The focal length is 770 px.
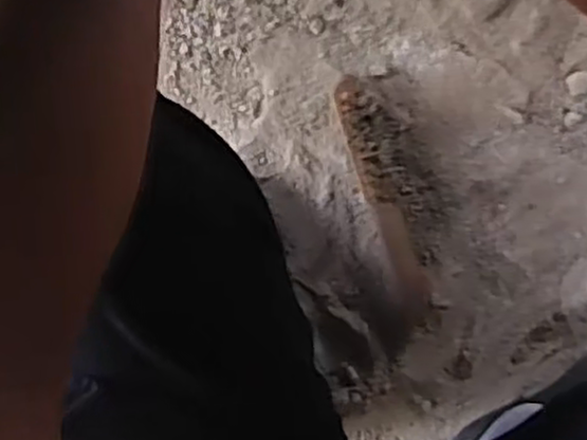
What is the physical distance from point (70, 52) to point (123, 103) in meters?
0.03

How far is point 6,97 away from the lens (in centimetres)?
25.0

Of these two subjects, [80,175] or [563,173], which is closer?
[80,175]

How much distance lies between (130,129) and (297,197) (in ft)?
1.51

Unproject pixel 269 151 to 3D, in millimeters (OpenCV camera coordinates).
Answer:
(-23, -65, 732)

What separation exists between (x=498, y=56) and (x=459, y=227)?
0.16 m

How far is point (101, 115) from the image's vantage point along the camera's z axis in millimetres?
271

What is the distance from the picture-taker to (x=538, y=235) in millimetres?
709

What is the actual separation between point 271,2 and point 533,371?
1.400 feet

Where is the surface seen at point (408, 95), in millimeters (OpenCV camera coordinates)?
(105, -114, 708)

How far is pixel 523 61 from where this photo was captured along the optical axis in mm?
688

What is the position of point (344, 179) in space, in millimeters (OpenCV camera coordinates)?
(48, -38, 726)

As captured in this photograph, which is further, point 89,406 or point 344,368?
point 344,368

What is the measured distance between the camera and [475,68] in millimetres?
696

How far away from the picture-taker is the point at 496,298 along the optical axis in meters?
0.73

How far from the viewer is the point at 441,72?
70.5 centimetres

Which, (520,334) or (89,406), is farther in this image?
(520,334)

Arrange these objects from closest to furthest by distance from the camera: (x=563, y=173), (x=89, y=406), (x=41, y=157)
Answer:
1. (x=41, y=157)
2. (x=89, y=406)
3. (x=563, y=173)

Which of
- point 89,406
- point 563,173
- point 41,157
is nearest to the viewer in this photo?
point 41,157

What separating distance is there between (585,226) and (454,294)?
0.13 metres

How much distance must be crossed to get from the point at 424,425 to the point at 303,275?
0.19m

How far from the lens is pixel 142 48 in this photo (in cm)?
28.7

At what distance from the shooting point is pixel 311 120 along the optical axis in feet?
2.35
